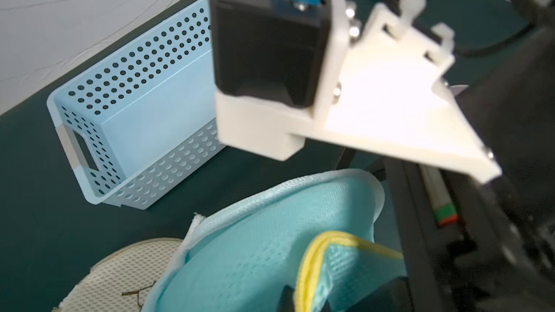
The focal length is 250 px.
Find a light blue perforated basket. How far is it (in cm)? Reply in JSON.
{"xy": [133, 113], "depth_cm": 44.3}
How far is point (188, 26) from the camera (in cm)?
43.5
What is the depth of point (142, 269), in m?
0.300
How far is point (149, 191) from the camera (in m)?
0.349
